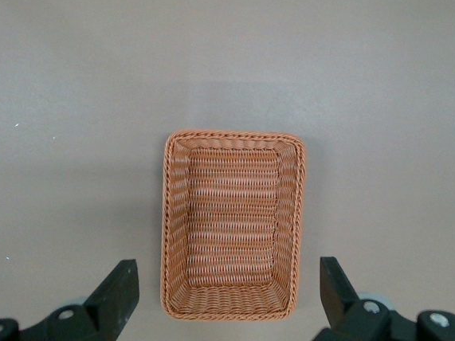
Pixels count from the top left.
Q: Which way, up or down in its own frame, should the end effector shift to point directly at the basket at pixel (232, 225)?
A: Down.
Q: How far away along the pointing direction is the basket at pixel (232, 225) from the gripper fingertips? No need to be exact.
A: 42 centimeters.
